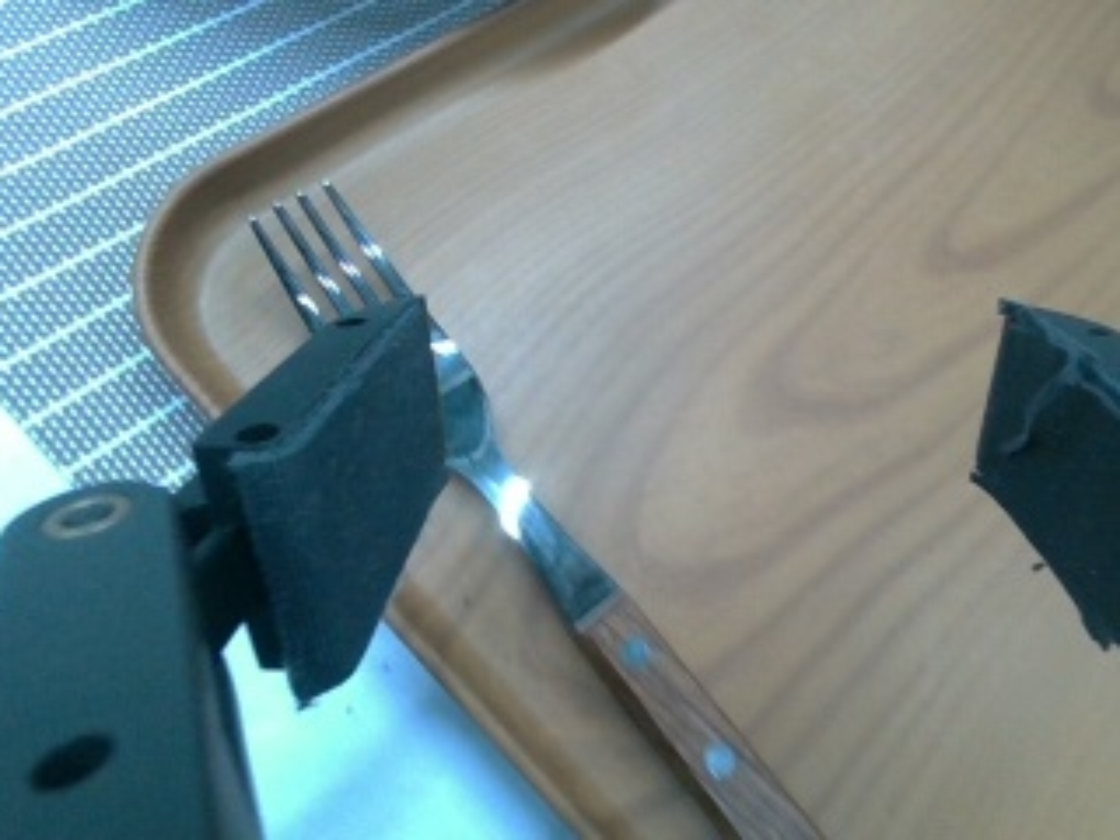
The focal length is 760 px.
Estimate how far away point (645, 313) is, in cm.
18.5
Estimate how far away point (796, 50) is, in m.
0.223
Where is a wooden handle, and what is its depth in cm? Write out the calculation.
Pixel: (747, 799)
Edge pixels: (665, 755), (720, 711)
Size in pixels = √((720 - 665)² + (755 - 711)²) = 70 px
Physical size ≈ 1.4 cm
Depth = focal length × physical size / size in pixels = 760 × 1.4 / 70 = 15.2 cm
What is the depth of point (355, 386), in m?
0.084
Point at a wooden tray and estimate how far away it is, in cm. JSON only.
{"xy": [715, 201], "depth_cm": 20.0}
